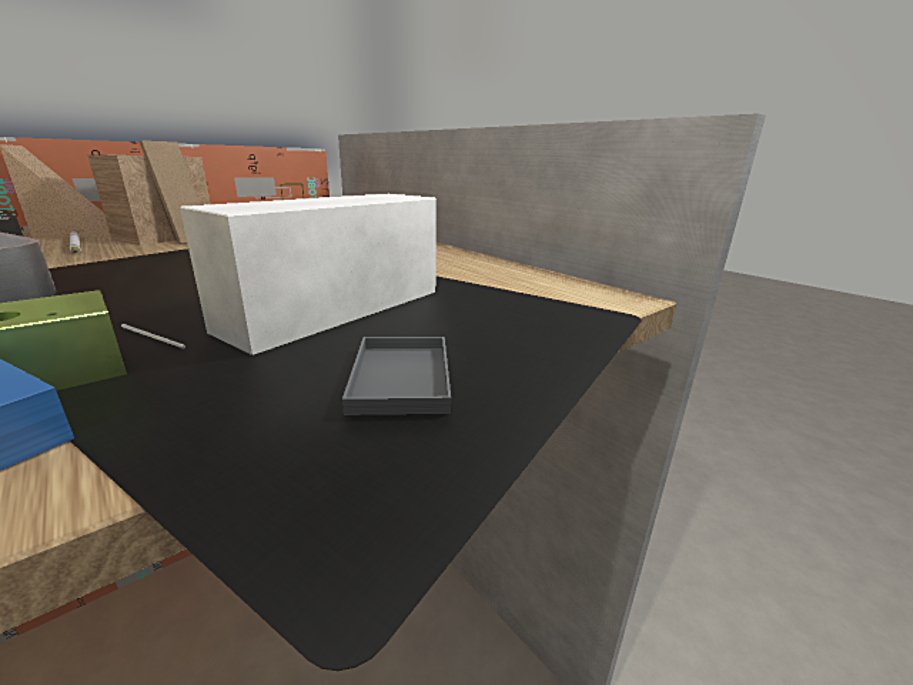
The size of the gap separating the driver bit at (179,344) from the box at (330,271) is 21 millimeters.
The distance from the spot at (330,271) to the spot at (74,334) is 149 millimeters.
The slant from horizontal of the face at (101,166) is 90°.
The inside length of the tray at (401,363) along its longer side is 79 millimeters.
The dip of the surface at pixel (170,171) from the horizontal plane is 75°.
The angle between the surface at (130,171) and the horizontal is 90°.
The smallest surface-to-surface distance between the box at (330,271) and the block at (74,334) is 52 millimeters.
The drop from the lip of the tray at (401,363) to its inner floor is 8 millimeters.
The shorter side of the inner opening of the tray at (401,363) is 52 millimeters.
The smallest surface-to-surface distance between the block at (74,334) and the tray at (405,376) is 135 millimeters.
